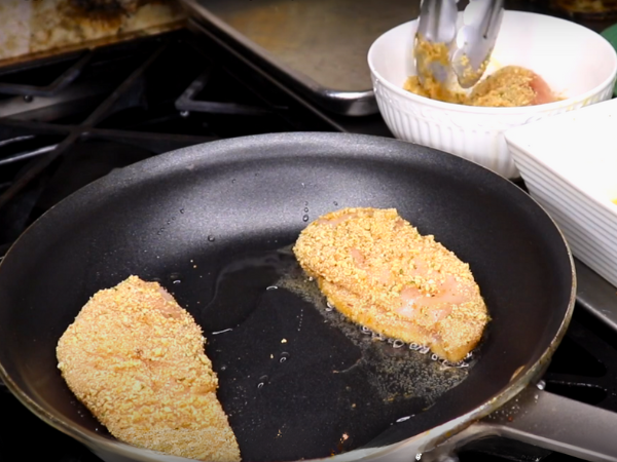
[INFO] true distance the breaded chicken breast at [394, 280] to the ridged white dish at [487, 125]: 10.7 cm.
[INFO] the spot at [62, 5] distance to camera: 85.3 cm.
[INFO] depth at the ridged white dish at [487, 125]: 60.4 cm.
